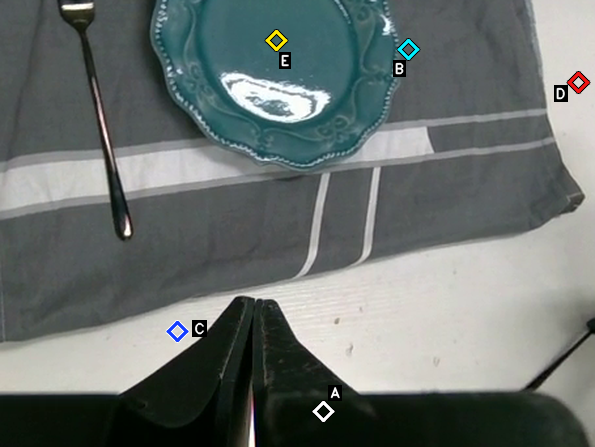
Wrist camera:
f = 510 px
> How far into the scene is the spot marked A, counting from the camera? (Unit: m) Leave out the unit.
0.032
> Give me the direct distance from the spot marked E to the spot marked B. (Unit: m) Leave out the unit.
0.127
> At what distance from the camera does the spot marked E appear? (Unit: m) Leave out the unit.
0.413
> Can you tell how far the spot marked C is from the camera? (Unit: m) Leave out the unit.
0.366
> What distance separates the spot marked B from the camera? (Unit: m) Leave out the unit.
0.466
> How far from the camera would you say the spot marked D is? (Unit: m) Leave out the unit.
0.563
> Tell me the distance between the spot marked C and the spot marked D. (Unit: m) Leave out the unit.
0.489
